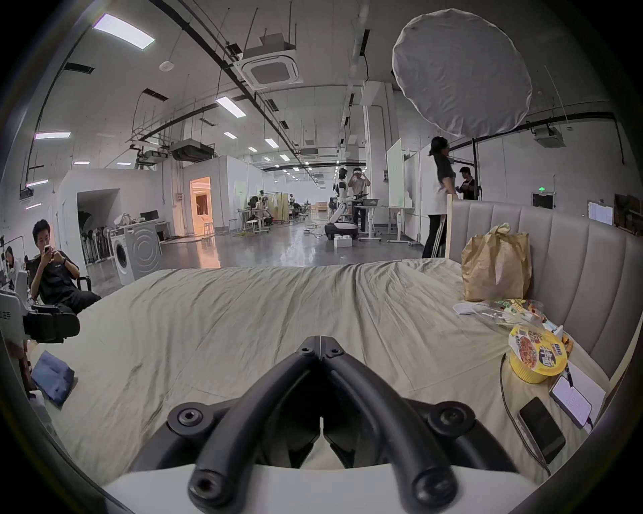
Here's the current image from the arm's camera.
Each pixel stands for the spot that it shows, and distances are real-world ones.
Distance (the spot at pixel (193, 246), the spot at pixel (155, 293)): 4.86 m.
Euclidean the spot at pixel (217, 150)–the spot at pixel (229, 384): 8.40 m.
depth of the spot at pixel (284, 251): 3.58 m.
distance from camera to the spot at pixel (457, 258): 0.89 m.
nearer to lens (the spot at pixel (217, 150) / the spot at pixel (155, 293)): The spot at pixel (155, 293).
